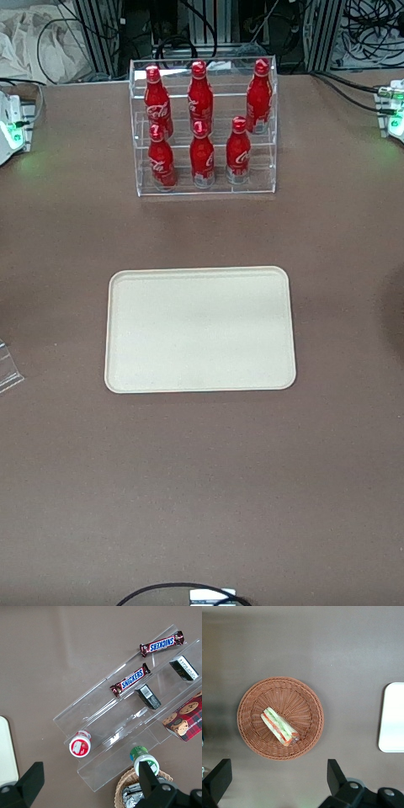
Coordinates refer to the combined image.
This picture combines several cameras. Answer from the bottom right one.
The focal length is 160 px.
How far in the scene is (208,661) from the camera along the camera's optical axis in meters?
0.55

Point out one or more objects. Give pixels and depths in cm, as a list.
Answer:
- basket [302,705]: 58.4 cm

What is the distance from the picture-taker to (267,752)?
22.79 inches

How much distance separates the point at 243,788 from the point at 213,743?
0.23 meters

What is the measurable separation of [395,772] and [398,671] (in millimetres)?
396

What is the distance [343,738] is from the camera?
63.2cm

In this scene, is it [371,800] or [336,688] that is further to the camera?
[336,688]

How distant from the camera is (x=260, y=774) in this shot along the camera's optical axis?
2.100ft

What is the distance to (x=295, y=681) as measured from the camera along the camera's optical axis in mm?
526

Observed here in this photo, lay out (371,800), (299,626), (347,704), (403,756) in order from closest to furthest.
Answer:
1. (371,800)
2. (299,626)
3. (347,704)
4. (403,756)

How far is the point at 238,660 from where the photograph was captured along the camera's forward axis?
0.56 metres

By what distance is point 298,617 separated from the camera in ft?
1.79

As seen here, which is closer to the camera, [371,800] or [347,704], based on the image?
[371,800]

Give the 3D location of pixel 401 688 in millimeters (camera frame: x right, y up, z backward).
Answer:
(351, 67, -606)

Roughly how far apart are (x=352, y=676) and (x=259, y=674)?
32.9 centimetres

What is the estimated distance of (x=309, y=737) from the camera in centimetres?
58.2

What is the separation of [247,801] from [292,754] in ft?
1.02

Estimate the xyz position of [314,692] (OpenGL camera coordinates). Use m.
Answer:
(0.036, 0.047, -0.536)
